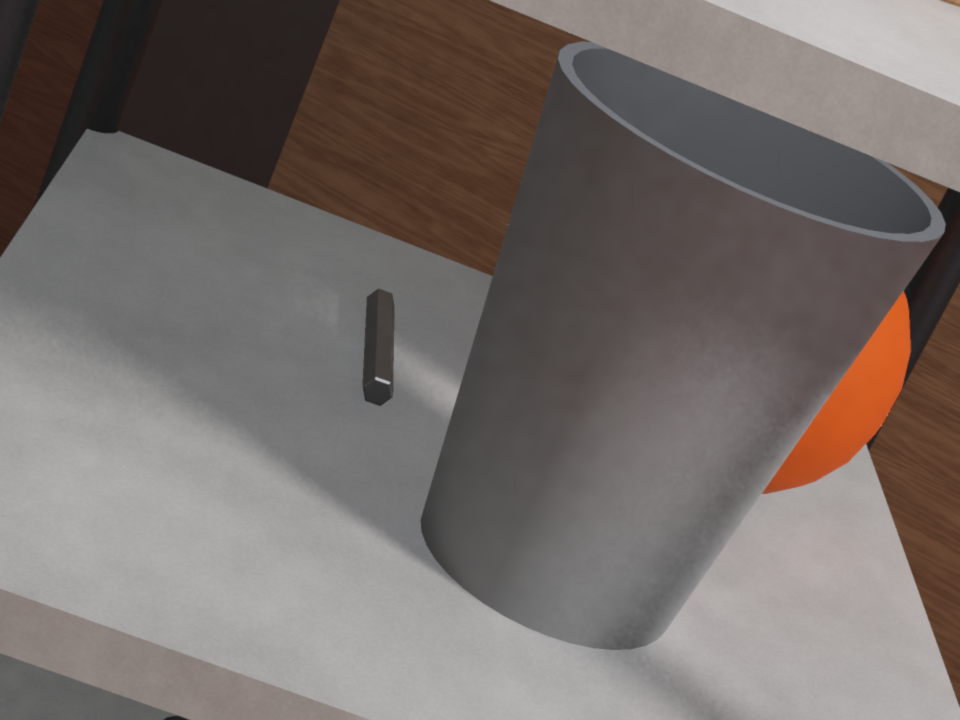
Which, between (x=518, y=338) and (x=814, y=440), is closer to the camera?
(x=518, y=338)

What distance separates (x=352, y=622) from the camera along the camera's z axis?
390mm

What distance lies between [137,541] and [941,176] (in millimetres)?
164

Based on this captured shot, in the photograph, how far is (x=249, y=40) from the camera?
2.625m

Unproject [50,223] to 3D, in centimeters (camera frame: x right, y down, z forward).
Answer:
(-10.5, -3.3, 49.8)

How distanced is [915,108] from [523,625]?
14.7 centimetres

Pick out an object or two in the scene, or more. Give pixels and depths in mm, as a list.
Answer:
- cup (655,343): 381 mm

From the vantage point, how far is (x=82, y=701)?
574 mm

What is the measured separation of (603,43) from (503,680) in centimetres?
13.6

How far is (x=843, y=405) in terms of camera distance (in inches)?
18.77

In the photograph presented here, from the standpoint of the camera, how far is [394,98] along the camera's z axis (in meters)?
3.120

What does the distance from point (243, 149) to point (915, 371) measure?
1010mm

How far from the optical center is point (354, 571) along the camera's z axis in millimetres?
407

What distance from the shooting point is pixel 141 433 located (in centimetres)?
42.3

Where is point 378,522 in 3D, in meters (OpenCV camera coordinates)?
(-0.021, 0.034, 0.429)

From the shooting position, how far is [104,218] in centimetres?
51.4

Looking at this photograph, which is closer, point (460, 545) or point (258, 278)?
point (460, 545)

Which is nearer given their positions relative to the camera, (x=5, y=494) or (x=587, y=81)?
(x=5, y=494)
